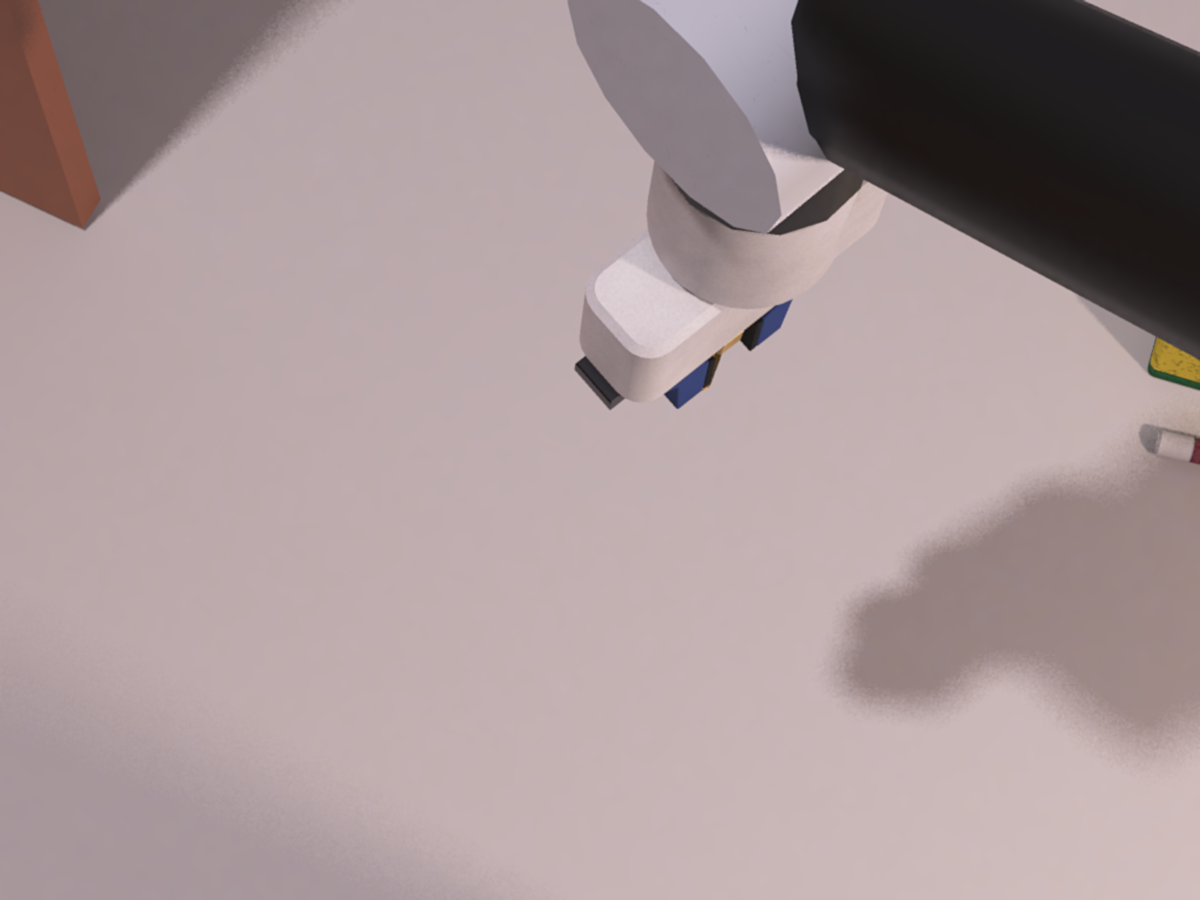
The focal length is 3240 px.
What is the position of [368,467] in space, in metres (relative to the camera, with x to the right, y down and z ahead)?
(-0.087, 0.007, 1.212)

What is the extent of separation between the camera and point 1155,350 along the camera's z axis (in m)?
1.210

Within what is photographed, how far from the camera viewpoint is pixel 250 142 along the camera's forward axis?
1.260 meters

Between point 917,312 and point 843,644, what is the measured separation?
0.137 m

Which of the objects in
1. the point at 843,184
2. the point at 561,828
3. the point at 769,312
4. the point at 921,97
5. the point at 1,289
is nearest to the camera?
the point at 921,97

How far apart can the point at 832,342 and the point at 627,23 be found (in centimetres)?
56.5

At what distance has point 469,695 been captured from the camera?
3.872 ft

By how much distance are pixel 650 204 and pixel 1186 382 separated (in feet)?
1.547

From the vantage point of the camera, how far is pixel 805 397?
1223 mm

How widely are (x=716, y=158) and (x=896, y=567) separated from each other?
530 millimetres

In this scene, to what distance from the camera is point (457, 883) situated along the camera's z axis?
3.789ft

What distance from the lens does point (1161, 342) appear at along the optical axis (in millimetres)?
1199

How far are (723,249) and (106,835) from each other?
18.82 inches

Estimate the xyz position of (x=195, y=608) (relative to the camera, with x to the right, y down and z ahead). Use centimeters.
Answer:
(-14.9, 5.8, 119.1)

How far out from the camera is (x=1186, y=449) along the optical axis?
3.960 ft

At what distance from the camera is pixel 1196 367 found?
3.960 feet

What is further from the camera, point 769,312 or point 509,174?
point 509,174

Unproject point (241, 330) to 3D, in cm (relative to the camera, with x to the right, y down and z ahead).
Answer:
(-13.6, -4.5, 123.2)

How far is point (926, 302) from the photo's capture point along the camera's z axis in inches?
48.73

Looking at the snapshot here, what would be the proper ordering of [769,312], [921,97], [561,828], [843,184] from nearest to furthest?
[921,97] < [843,184] < [769,312] < [561,828]

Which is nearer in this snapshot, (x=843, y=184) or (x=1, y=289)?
(x=843, y=184)

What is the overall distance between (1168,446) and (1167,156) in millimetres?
632
